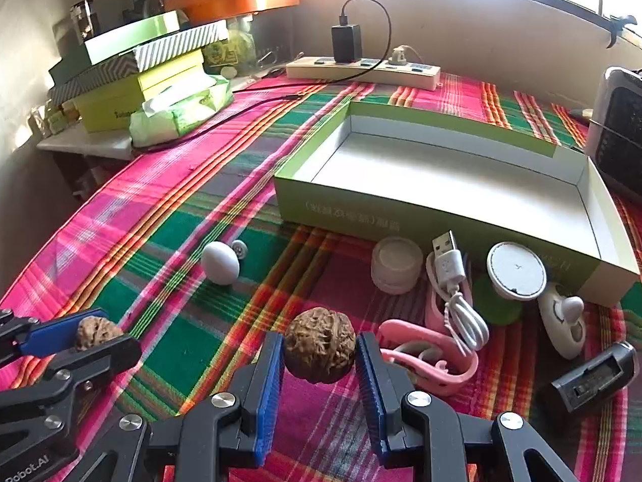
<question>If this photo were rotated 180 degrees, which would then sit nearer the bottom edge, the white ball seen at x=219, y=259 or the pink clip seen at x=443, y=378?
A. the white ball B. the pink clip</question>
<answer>A</answer>
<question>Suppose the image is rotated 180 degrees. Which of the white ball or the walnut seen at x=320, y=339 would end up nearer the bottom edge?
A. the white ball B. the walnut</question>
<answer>A</answer>
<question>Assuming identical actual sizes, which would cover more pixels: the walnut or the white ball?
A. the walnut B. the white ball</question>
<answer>A</answer>
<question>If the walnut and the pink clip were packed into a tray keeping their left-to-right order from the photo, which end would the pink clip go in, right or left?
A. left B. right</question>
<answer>B</answer>
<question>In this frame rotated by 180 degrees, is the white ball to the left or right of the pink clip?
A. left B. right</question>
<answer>B</answer>
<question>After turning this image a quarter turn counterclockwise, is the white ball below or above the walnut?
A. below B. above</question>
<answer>A</answer>
